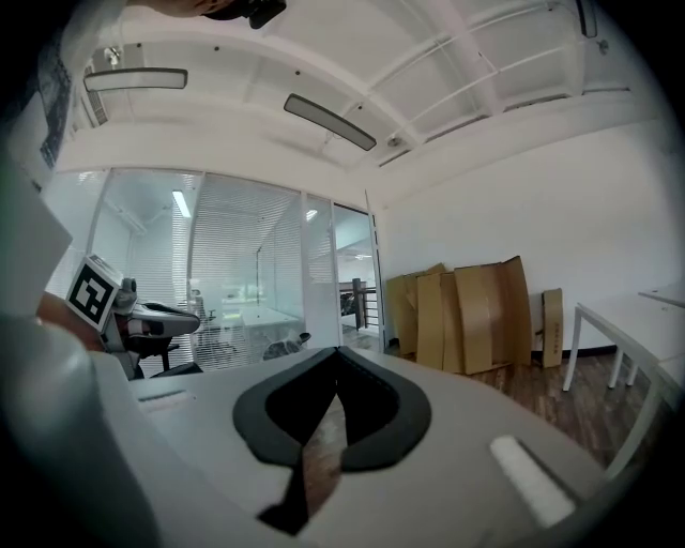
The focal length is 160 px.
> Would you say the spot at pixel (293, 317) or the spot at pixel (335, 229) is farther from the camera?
the spot at pixel (335, 229)
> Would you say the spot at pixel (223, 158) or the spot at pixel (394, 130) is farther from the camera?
the spot at pixel (394, 130)
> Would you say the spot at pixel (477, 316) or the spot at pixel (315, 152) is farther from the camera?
the spot at pixel (315, 152)
